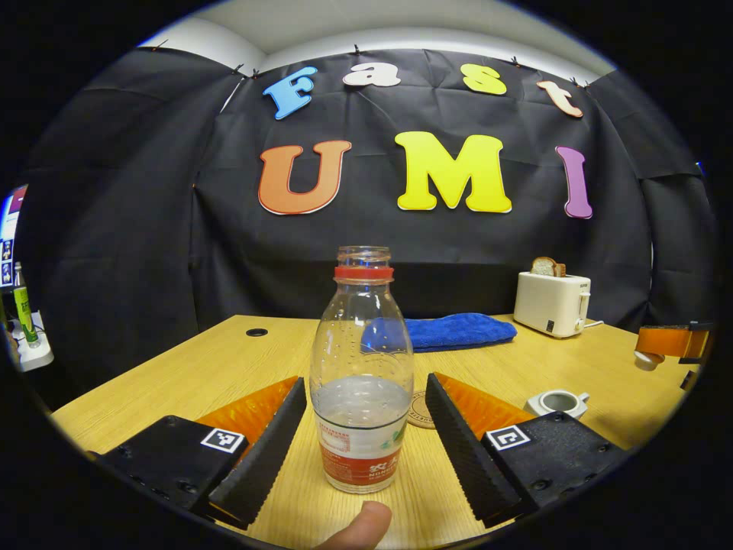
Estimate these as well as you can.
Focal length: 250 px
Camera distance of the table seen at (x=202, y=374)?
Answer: 11.3 inches
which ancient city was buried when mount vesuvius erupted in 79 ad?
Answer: pompeii was buried by the eruption.
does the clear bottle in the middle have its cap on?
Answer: no, the cap is off and the top is open.
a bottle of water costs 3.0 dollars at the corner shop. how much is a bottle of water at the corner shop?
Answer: 3.0 dollars
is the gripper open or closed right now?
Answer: it's open
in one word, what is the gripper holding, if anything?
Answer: nothing
